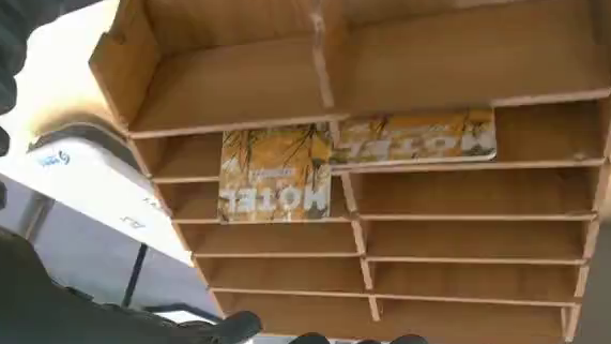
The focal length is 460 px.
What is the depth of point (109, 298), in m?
3.424
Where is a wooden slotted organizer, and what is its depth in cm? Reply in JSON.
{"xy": [447, 252], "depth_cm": 22.7}
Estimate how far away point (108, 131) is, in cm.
35.0
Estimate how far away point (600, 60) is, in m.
0.165
